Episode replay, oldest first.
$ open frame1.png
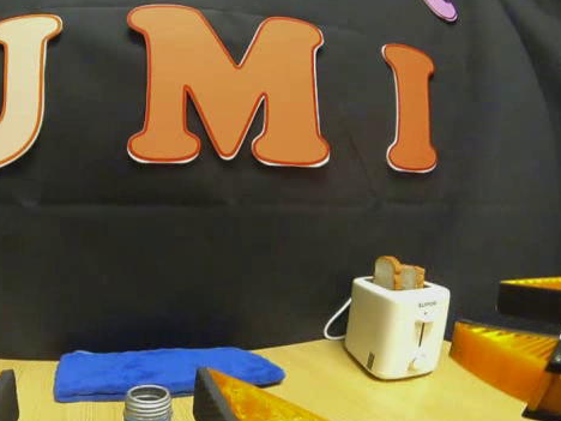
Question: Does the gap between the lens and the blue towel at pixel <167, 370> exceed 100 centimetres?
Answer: nope

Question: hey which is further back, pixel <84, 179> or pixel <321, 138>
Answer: pixel <321, 138>

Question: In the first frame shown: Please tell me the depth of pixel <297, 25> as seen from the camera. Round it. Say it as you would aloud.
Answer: seventy centimetres

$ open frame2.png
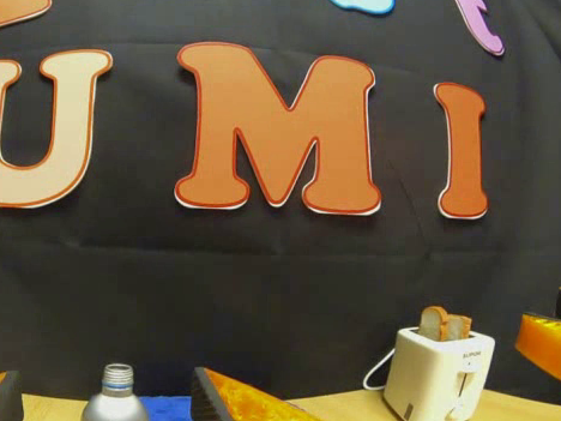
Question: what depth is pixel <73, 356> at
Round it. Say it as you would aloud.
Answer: fifty-three centimetres

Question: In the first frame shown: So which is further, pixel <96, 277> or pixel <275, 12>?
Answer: pixel <275, 12>

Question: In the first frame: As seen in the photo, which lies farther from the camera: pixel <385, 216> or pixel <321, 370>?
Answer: pixel <385, 216>

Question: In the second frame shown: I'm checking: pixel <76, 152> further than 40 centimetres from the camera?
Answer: yep

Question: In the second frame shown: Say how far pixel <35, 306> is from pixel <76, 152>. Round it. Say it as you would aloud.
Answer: thirty centimetres

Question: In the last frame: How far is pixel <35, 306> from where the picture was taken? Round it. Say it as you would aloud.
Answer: fifty-one centimetres

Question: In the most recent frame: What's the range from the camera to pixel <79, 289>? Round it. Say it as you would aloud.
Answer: fifty-three centimetres

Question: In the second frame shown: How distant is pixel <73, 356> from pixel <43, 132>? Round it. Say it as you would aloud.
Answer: forty-five centimetres

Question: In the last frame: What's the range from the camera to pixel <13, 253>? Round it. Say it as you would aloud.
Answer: fifty centimetres

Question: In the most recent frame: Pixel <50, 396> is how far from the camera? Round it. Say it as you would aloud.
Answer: fifty-one centimetres

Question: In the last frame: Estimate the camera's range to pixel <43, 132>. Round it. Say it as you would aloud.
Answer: fifty-four centimetres

